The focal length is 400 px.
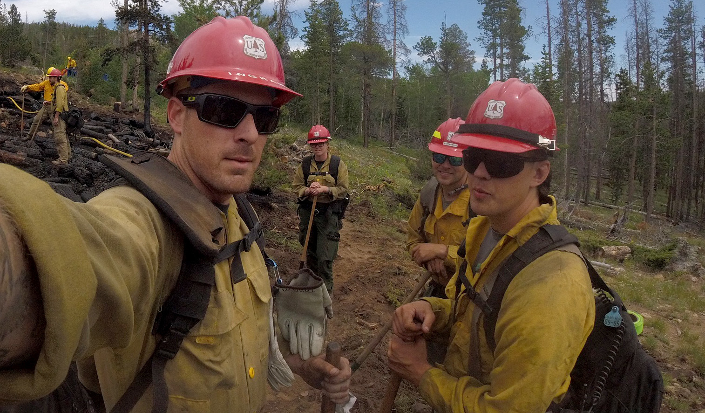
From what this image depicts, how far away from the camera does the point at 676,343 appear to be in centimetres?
682

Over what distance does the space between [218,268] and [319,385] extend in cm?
95

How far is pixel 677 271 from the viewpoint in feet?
36.5

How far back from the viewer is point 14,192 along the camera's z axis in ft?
2.19

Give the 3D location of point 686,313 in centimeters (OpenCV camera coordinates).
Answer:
(692, 222, 820)

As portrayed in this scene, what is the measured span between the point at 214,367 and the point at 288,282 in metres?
0.74

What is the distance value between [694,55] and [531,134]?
1870 inches

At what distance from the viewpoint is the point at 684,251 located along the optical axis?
12.1 m

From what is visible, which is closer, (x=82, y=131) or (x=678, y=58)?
(x=82, y=131)

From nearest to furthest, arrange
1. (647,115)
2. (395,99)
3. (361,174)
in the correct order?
(361,174)
(647,115)
(395,99)

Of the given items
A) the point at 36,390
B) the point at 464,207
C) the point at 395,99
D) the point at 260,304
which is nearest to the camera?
the point at 36,390

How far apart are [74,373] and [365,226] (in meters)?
10.7

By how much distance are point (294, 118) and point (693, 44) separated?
128 feet

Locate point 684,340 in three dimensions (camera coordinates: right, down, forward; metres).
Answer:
(5.75, 2.31, 6.85)

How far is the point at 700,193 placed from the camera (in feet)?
135

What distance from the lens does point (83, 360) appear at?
1.61m

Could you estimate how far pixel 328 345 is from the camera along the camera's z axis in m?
2.02

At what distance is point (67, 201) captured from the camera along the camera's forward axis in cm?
80

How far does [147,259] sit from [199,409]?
0.69 meters

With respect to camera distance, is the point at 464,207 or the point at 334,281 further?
the point at 334,281

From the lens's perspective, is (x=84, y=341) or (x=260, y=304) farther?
(x=260, y=304)

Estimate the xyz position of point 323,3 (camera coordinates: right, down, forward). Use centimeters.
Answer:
(-242, -1716, 3347)

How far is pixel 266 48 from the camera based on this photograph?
1.79 meters
